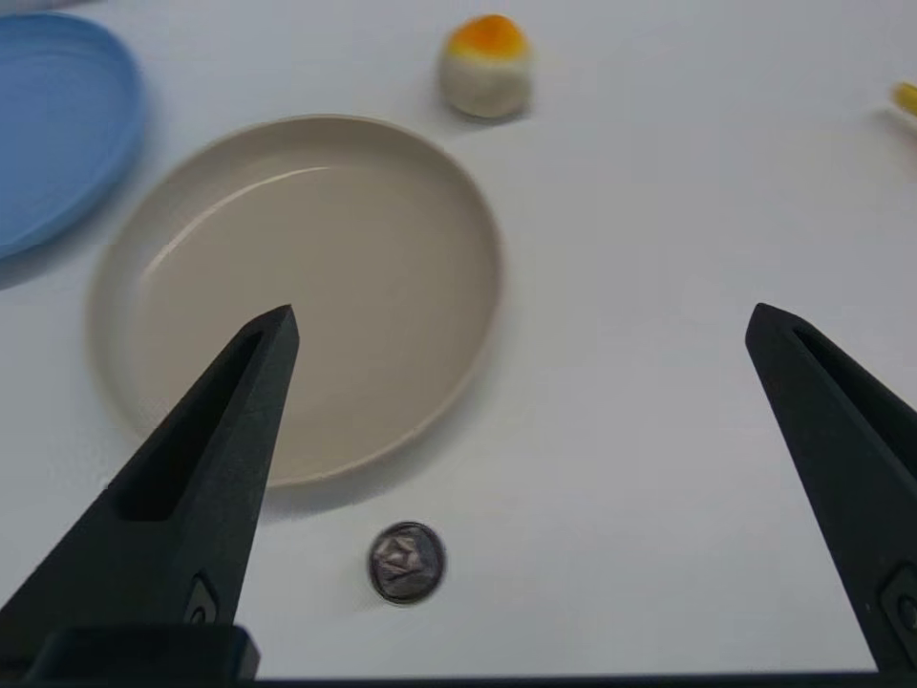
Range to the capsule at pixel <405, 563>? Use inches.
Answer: 10.7 inches
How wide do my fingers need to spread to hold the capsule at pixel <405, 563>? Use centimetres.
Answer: 3.5 centimetres
